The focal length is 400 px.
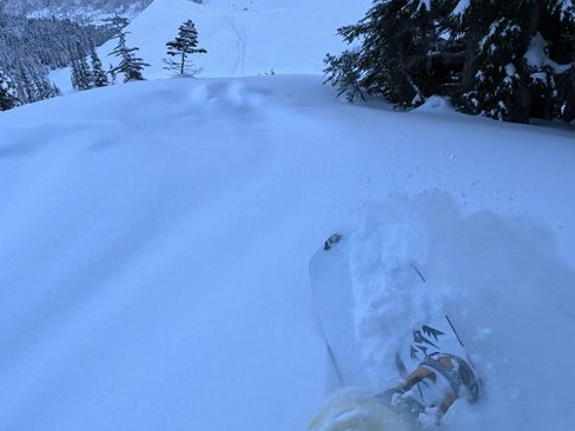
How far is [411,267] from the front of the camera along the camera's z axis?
3.12m

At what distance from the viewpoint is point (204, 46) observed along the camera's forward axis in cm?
5840

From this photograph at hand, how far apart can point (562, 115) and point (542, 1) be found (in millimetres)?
2970

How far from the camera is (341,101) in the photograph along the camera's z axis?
8.27 m

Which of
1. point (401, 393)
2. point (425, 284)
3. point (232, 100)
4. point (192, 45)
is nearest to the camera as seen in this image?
point (401, 393)

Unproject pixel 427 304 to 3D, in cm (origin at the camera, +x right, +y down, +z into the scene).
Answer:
(101, 64, 282)

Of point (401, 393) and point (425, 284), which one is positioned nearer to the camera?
point (401, 393)

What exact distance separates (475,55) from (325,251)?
5811 mm

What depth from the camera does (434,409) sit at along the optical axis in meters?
2.24

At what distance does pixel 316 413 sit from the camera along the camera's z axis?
2284 millimetres

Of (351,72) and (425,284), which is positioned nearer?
(425,284)

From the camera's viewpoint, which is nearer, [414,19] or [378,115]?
[378,115]

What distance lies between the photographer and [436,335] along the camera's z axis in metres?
2.58

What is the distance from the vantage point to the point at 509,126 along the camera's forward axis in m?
6.01

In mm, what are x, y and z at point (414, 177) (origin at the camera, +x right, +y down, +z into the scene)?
(1374, -414, 4196)

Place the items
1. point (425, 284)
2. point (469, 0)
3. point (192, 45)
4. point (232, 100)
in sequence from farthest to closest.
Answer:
point (192, 45), point (232, 100), point (469, 0), point (425, 284)

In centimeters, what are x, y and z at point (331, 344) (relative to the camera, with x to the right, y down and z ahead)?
(30, 87, 268)

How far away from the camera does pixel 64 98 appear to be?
786 cm

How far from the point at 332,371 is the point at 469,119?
217 inches

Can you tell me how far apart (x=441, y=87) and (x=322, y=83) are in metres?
3.23

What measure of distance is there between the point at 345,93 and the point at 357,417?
7.80 m

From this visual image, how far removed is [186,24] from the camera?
27900 millimetres

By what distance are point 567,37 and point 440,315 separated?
6243 mm
